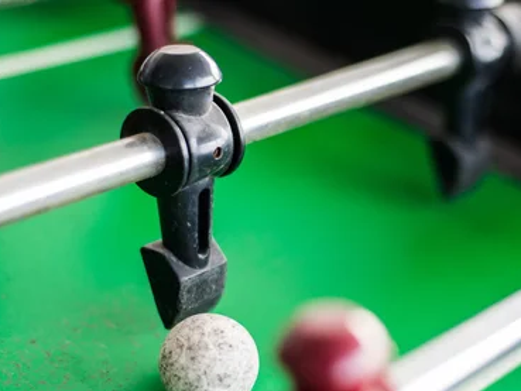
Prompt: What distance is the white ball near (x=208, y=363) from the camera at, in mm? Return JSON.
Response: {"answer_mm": 628}

